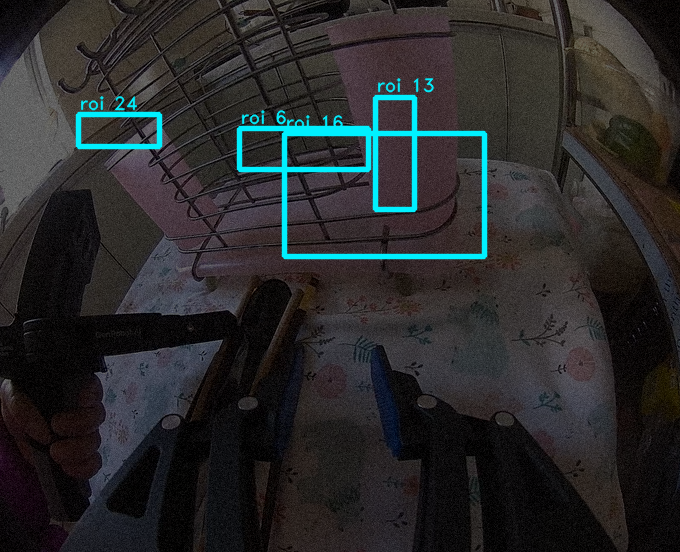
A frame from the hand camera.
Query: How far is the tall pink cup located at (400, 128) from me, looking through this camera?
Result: 10.3 cm
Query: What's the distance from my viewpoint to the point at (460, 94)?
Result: 62.5 cm
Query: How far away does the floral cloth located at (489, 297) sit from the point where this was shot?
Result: 16.2 cm
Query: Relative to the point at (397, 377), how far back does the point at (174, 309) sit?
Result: 14.6 cm
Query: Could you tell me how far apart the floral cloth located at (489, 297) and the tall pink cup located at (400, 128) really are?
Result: 12.7 cm
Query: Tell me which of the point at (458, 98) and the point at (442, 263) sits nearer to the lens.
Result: the point at (442, 263)
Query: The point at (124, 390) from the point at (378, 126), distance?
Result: 31.4 cm
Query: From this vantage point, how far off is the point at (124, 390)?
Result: 18.9 cm
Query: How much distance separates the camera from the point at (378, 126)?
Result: 10.6 cm
